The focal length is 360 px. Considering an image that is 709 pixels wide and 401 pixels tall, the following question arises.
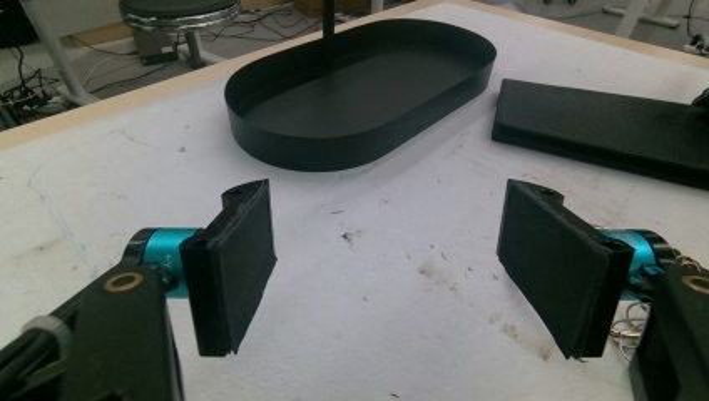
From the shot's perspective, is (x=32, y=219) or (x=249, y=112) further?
(x=249, y=112)

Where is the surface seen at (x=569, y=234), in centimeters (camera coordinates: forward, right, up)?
(7.8, 4.7, -0.8)

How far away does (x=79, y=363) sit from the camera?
4.9 centimetres

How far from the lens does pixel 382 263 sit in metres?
0.206

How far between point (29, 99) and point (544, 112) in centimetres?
199.1

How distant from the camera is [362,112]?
13.04 inches

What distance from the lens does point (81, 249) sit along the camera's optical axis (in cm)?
20.7

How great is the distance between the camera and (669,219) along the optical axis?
240 mm

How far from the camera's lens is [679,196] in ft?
0.844

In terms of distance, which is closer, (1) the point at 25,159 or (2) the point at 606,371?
(2) the point at 606,371

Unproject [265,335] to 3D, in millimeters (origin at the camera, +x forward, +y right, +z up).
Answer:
(173, -42, -65)

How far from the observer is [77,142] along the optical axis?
287 millimetres

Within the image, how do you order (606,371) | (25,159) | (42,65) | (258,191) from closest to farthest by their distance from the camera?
(258,191)
(606,371)
(25,159)
(42,65)

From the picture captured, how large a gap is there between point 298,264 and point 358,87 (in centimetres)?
22.7

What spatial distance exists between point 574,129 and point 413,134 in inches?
5.07

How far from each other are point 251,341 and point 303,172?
129 mm

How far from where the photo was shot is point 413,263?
0.679 feet

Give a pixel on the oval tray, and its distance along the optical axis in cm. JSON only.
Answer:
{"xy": [360, 92], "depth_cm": 36.1}
